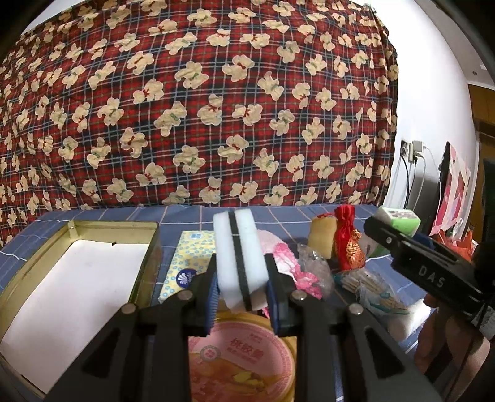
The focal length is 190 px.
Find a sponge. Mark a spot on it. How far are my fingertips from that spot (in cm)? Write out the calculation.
Where the fingertips would meet: at (241, 260), depth ~ 13.1 cm
Sponge: at (240, 257), depth ~ 10.2 cm
Forward = object depth - fingertip depth = 10.2 - 13.1 = -2.9 cm
Right of the fingertips ~ -0.1 cm
Down from the fingertips ~ -1.0 cm
Distance = sqrt(forward**2 + right**2 + down**2) = sqrt((-2.9)**2 + (-0.1)**2 + (-1.0)**2) = 3.1 cm
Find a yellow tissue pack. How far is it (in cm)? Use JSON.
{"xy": [189, 263], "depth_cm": 18.9}
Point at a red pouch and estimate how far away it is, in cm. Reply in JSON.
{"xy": [348, 241], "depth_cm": 24.9}
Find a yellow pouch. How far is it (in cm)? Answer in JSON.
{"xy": [323, 237], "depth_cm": 27.0}
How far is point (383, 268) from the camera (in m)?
0.26
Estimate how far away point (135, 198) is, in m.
0.43
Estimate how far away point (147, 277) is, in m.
0.19
